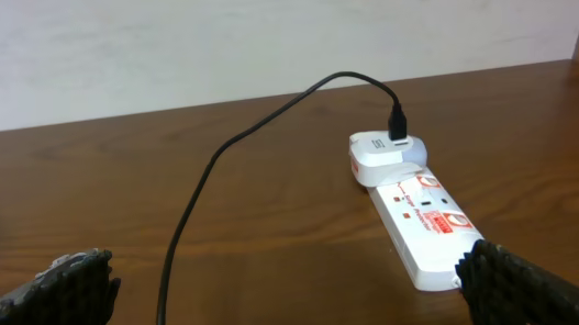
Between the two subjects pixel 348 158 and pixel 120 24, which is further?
pixel 120 24

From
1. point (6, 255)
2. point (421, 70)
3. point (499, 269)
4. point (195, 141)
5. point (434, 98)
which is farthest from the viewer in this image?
point (421, 70)

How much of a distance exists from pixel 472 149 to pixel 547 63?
1.135ft

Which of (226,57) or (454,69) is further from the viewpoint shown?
(454,69)

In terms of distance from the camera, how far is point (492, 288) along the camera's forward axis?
0.283 feet

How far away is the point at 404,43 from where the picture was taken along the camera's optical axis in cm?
59.3

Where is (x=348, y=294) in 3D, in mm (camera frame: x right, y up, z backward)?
(45, -102, -279)

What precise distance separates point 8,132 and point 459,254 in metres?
0.71

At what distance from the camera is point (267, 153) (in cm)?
46.0

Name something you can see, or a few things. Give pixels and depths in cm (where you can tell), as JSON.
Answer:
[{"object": "socket", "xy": [430, 223], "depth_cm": 30.4}, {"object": "cable", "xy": [185, 217]}, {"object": "pale wall", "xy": [258, 20], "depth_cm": 54.7}, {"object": "white adapter", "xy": [386, 157], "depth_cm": 35.0}]

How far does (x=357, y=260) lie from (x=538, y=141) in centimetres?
29.3

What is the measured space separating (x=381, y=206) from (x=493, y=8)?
17.61 inches

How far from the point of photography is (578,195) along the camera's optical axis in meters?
0.35

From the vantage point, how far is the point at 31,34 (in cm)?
51.7

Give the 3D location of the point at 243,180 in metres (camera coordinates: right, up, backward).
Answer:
(-0.054, -0.021, -0.414)

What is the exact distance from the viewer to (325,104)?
1.851 ft

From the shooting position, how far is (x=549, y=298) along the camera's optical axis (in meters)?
0.07

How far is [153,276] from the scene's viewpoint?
1.018ft
